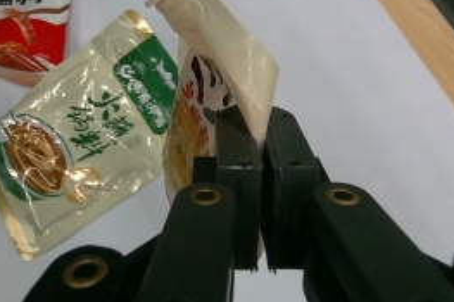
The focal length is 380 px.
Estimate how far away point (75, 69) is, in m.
0.31
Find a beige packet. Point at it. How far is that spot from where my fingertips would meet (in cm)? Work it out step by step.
Where the fingertips would meet: at (248, 133), depth ~ 11.2 cm
Beige packet: at (63, 157), depth ~ 28.8 cm
Forward = object depth - fingertip depth = 28.8 - 11.2 = 17.6 cm
Right of the fingertips ~ -12.9 cm
Down from the fingertips ~ 2.9 cm
Distance = sqrt(forward**2 + right**2 + down**2) = sqrt(17.6**2 + (-12.9)**2 + 2.9**2) = 22.0 cm
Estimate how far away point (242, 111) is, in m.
0.09
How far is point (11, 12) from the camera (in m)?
0.33
